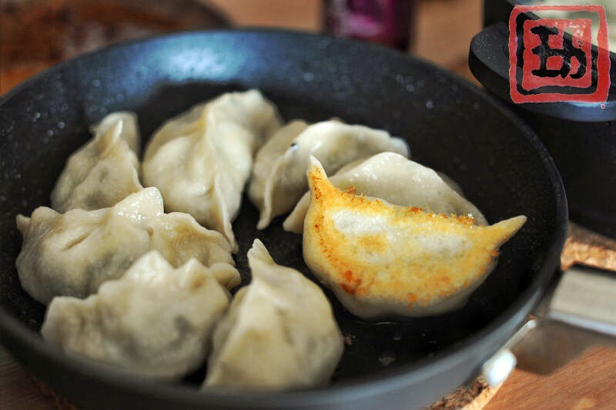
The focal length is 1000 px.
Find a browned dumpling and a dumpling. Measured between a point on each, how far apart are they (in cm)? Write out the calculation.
Browned dumpling: pixel (396, 252), depth ≈ 39.6 cm
Dumpling: pixel (109, 245), depth ≈ 40.0 cm
Gap across the image ≈ 11.4 cm
Depth gap = 40.0 - 39.6 = 0.4 cm
Distance = √(gap across the image² + depth gap²) = √(11.4² + 0.4²) = 11.4 cm
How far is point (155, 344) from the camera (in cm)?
36.3
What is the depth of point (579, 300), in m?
0.350
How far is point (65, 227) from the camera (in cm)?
40.5
